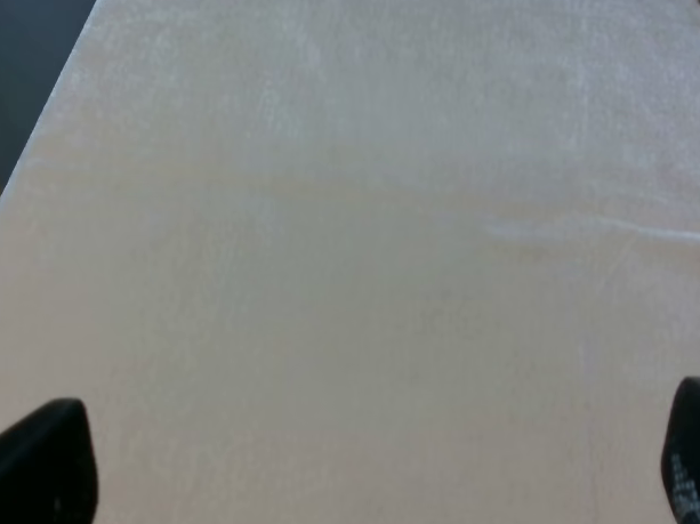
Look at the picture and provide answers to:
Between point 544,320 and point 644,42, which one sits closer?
point 544,320

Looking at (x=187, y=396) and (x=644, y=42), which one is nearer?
(x=187, y=396)

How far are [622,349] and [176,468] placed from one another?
22.9 cm

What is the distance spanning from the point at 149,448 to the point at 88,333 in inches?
10.99

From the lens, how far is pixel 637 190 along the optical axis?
1.392ft

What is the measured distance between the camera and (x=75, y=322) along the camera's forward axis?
372 mm

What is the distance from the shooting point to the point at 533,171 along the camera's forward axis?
1.427 ft

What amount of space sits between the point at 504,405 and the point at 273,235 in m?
0.163

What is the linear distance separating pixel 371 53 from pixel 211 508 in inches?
13.22

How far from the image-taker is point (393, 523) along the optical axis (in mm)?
307

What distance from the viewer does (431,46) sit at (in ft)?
1.676

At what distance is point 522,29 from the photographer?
52.4 cm

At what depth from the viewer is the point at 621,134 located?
0.453 metres

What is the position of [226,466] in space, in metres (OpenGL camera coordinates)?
(-0.057, -0.095, -0.323)

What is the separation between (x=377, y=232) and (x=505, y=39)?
20.7 centimetres

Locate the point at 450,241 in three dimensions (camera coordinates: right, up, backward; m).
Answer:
(0.059, 0.012, -0.403)

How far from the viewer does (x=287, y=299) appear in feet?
1.247

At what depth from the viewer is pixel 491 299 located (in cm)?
37.8

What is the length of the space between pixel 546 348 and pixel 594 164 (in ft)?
0.463

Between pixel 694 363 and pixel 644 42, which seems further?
pixel 644 42

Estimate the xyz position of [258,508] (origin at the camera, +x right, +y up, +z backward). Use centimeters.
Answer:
(-4.1, -11.1, -31.1)
